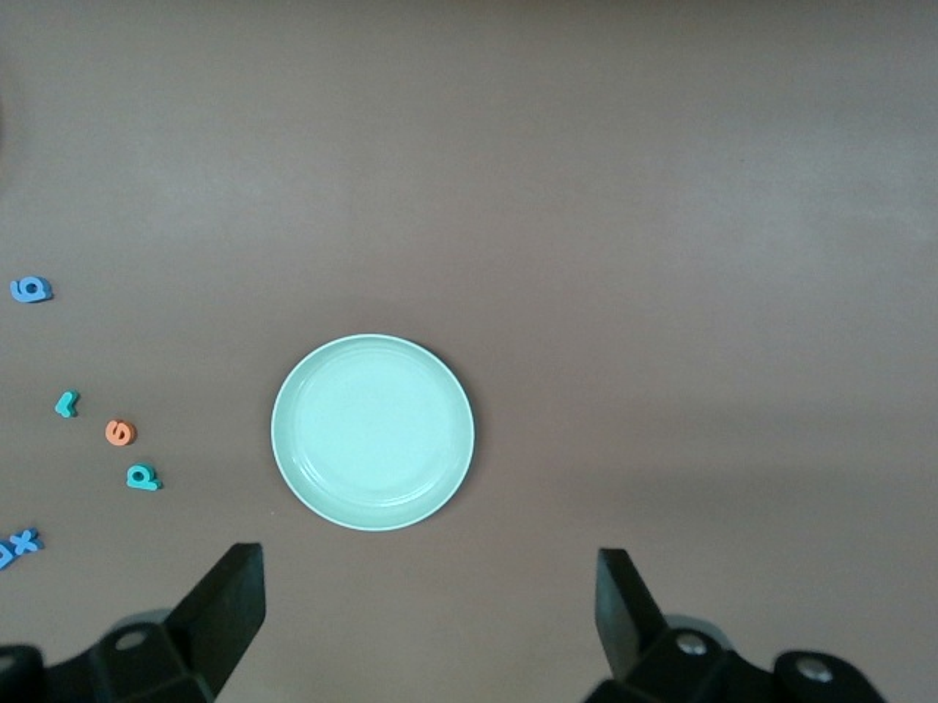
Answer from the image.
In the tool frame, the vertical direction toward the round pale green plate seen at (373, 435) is down.
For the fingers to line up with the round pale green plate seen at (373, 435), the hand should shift 8.6 cm to the left.
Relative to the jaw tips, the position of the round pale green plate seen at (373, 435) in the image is higher.
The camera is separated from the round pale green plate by 57.4 cm.
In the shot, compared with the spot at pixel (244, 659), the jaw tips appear higher.
